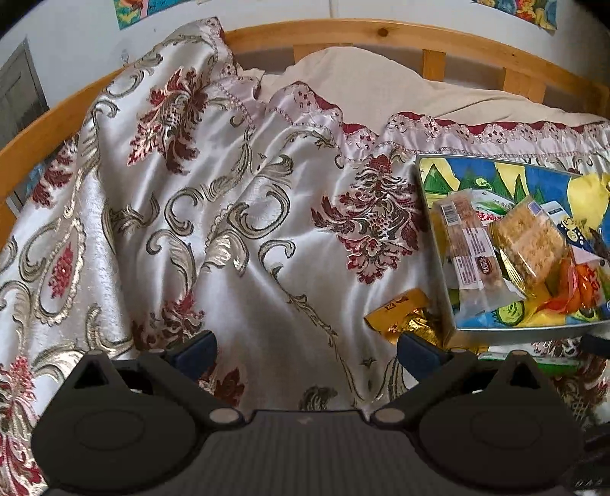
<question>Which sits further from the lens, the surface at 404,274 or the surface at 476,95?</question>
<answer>The surface at 476,95</answer>
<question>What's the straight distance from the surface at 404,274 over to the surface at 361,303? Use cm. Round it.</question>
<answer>5 cm</answer>
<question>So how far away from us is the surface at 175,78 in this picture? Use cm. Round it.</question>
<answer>29 cm</answer>
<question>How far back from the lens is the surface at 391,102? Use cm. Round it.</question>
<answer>41 cm</answer>
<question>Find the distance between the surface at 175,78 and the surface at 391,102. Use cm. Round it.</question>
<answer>34 cm</answer>
